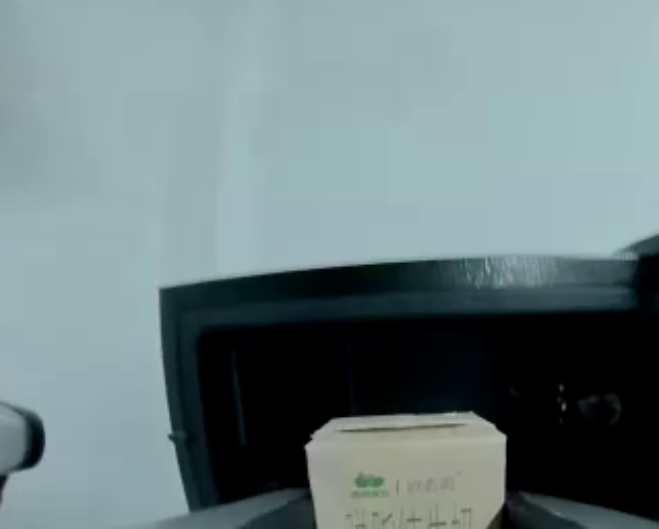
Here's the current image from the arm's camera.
Q1. Would you say pixel (410, 201) sits under 100 cm away from the camera?
A1. Yep.

Q2. Depth to pixel (356, 238), please. A rough figure will do. Tell me briefly.
A2. The image puts pixel (356, 238) at a depth of 56 cm.

Q3. I need to know: is pixel (290, 75) nearer the camera than pixel (457, 162) is?
A3. Nope.

Q4. what depth is pixel (335, 313) at
A rough figure will do. Tell me briefly.
A4. Pixel (335, 313) is at a depth of 19 cm.

Q5. How far is pixel (265, 195) from where the picture was taken? A rough figure will do. Answer in a sentence.
A5. From where the picture was taken, pixel (265, 195) is about 63 cm away.

